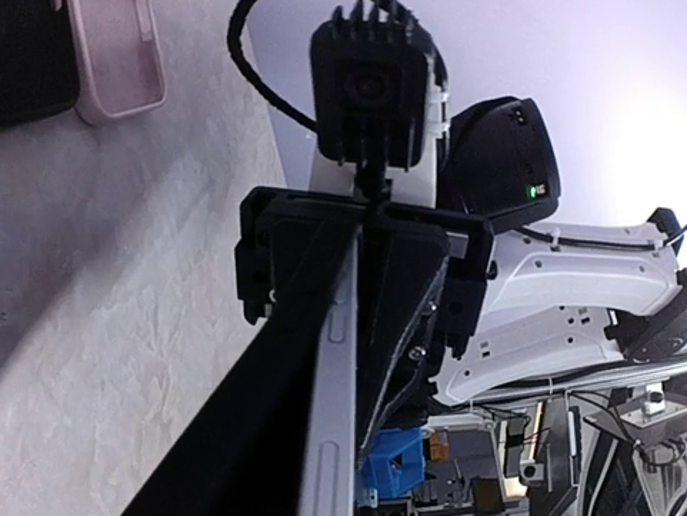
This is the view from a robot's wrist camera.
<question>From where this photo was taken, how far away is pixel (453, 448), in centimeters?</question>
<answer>378.7cm</answer>
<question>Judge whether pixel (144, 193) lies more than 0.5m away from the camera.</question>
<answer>No</answer>
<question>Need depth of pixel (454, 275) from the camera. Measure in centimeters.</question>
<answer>19.3cm</answer>
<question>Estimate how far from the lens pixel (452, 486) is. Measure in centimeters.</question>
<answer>370.4cm</answer>
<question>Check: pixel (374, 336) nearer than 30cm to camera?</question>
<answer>Yes</answer>
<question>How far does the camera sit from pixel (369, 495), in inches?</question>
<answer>35.9in</answer>
